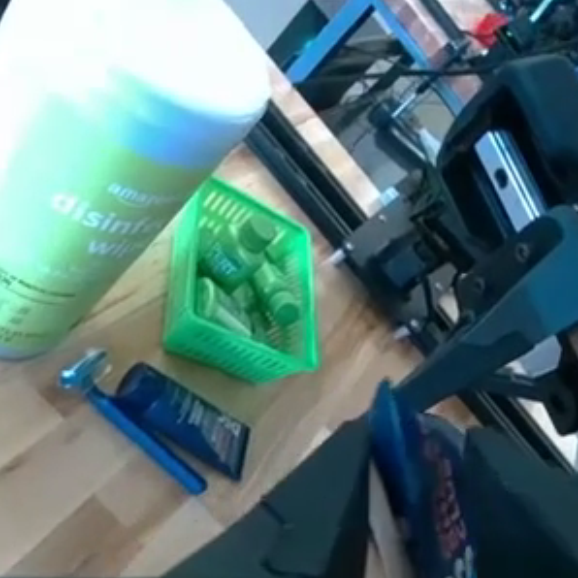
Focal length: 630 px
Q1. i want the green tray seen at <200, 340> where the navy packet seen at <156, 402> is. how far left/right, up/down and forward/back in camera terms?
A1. 1.9 cm left, then 4.1 cm down, then 3.9 cm back

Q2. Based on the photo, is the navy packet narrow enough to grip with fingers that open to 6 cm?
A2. yes

